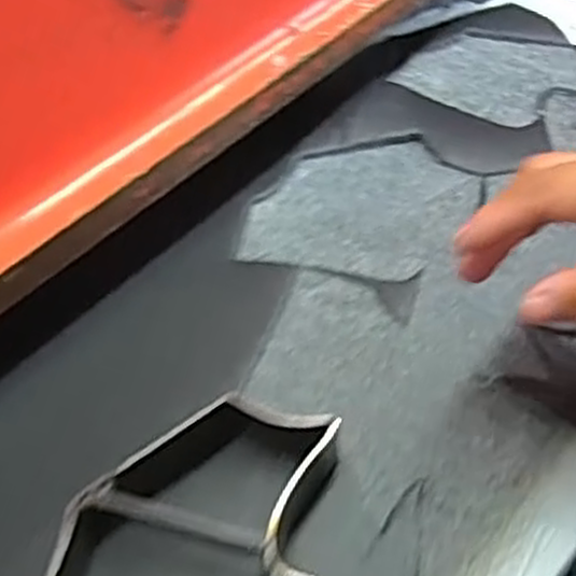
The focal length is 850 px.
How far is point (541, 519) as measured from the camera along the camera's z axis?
0.382 meters

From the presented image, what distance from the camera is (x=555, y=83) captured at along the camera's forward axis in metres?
0.551

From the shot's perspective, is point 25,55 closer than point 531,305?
No

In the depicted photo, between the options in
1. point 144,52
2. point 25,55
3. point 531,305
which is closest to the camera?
point 531,305

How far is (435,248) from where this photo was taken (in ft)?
1.580

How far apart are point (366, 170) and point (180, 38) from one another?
0.142 metres

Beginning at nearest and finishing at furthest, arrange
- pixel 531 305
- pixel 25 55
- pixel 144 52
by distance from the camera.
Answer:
1. pixel 531 305
2. pixel 25 55
3. pixel 144 52

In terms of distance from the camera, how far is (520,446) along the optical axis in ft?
1.316

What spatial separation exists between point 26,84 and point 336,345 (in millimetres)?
195

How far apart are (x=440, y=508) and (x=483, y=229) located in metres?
0.134

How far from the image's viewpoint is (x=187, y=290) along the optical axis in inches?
19.05

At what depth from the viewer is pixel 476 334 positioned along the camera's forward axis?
44.2cm

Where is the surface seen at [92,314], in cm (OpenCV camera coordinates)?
(-10.3, 1.2, 48.2)

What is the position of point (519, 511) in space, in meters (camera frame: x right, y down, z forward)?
(0.105, 0.100, 0.386)

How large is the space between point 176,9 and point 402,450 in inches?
9.64

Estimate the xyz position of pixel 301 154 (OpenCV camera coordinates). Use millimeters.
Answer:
(9, -84, 530)

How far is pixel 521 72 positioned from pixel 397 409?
10.67 inches

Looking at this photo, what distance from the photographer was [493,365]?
16.88 inches

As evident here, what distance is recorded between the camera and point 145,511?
0.371 meters

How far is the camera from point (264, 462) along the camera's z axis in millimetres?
420

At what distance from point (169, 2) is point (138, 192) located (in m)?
0.097

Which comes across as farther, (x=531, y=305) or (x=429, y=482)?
(x=429, y=482)

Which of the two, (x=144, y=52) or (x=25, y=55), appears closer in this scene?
(x=25, y=55)
